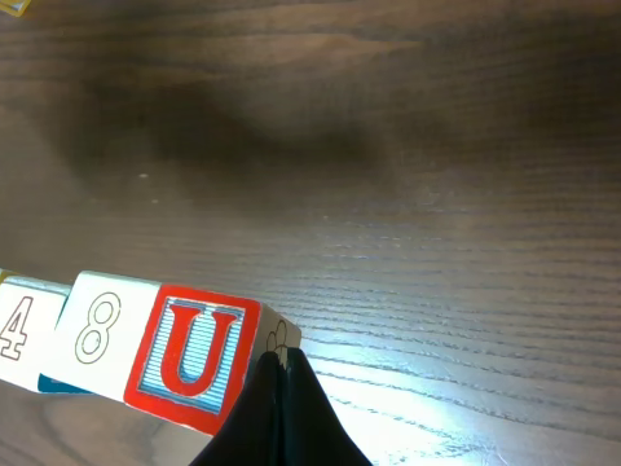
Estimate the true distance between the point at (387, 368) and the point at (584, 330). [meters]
Roughly 0.081m
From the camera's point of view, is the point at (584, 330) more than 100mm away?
Yes
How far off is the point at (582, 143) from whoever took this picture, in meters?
Roughly 0.176m
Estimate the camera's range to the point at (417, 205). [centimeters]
Roughly 19.7cm
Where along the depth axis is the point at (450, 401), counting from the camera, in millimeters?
Roughly 195mm
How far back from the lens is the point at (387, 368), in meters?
Roughly 0.204m
